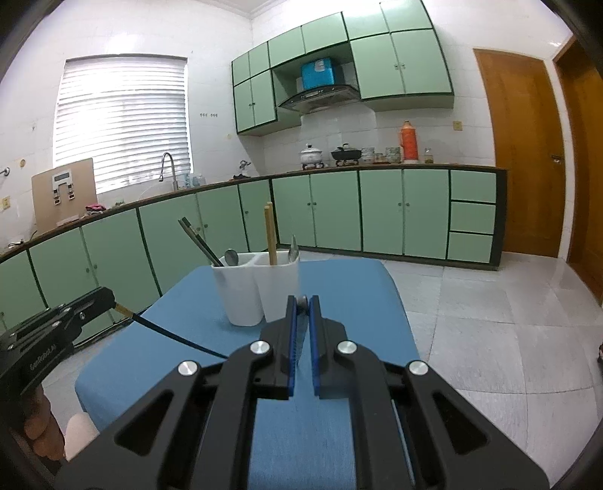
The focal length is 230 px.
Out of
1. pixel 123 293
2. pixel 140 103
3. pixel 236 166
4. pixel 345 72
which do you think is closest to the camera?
pixel 123 293

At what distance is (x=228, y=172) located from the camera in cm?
239.4

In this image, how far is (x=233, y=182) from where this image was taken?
6.148 feet

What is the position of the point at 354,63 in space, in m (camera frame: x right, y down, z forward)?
(0.433, -1.547, 1.455)

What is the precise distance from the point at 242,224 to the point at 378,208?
1169mm

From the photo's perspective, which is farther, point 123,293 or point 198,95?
point 198,95

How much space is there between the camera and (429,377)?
60 millimetres

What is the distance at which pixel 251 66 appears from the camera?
1.972m

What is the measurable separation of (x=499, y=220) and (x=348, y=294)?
1.512 meters

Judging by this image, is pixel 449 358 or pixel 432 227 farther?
pixel 432 227

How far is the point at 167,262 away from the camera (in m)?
1.434

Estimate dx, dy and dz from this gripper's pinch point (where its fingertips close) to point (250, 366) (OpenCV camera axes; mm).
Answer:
(-19, 4, -60)

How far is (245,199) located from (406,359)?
1.949 m

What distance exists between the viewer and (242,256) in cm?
42.3

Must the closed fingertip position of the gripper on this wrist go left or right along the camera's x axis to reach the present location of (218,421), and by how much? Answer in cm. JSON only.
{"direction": "left", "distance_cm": 2.4}

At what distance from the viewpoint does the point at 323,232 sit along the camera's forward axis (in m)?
2.101

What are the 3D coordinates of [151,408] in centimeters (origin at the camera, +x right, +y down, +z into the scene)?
(-4.7, 5.0, 4.7)

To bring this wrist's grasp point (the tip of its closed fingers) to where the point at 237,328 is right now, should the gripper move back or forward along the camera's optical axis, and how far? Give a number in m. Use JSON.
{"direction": "forward", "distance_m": 0.261}

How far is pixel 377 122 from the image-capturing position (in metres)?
1.940

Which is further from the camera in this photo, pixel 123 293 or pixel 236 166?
pixel 236 166

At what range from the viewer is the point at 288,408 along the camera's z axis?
8.89 inches

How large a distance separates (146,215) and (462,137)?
2601 millimetres

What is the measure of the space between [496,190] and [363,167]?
104.0 centimetres

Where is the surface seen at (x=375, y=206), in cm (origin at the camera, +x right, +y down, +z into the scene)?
(56.6, -31.9, 173.7)

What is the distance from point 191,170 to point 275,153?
3.650ft

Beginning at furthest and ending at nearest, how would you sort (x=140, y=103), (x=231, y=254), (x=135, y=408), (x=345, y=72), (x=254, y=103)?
(x=254, y=103)
(x=345, y=72)
(x=140, y=103)
(x=231, y=254)
(x=135, y=408)

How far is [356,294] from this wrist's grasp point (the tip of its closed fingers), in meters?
0.357
